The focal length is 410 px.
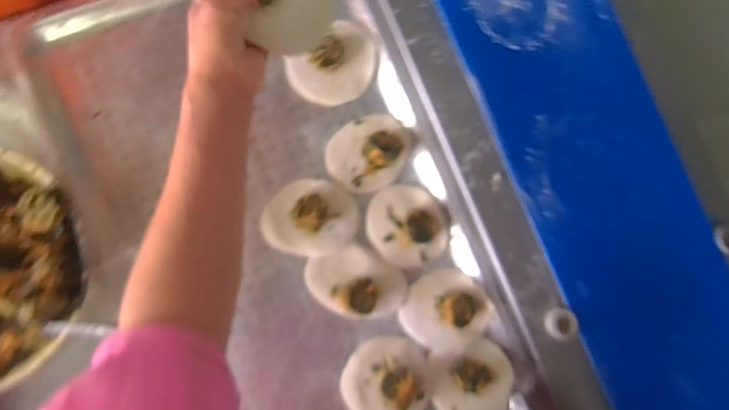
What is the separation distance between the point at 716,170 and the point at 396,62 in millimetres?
1238

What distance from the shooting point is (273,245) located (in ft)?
1.460

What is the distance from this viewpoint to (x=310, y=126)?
462mm

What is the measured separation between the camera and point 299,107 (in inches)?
18.12

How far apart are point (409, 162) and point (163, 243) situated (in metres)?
0.283

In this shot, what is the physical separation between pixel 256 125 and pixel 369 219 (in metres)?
0.165

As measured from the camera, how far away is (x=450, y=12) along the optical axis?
444mm

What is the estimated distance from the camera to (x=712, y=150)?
1195 millimetres

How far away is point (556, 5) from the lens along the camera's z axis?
457 mm

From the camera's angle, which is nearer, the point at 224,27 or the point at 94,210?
the point at 224,27

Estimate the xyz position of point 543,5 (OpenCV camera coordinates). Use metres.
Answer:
(0.201, -0.225, 0.456)

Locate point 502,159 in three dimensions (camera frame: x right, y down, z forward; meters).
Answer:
(0.150, -0.049, 0.439)

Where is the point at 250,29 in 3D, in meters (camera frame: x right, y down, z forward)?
(-0.094, -0.145, 0.335)

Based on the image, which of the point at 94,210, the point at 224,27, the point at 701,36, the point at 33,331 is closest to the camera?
the point at 224,27

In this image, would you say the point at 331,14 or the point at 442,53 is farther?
the point at 442,53

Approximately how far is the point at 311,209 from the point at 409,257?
122 mm

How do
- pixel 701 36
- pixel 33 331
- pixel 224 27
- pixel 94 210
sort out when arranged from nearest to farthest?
1. pixel 224 27
2. pixel 33 331
3. pixel 94 210
4. pixel 701 36

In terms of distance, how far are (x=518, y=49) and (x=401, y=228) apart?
23.5 cm

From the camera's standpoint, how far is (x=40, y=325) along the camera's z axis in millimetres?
340

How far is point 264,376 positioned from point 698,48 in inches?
61.26

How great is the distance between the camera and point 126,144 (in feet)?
1.445

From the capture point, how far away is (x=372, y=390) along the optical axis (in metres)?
0.442

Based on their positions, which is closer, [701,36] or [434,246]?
[434,246]
